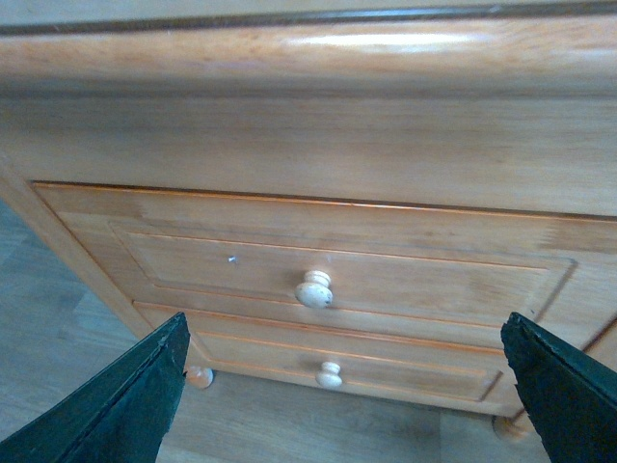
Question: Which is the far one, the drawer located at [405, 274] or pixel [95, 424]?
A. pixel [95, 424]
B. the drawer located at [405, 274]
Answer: B.

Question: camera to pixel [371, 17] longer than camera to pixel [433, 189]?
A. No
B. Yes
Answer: A.

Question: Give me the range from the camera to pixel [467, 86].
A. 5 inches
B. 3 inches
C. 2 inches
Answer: A.

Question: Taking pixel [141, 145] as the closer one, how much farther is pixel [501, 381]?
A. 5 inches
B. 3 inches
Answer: A.

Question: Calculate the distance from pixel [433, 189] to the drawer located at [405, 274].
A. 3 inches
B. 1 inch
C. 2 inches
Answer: A.

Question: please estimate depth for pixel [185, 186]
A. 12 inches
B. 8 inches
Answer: B.

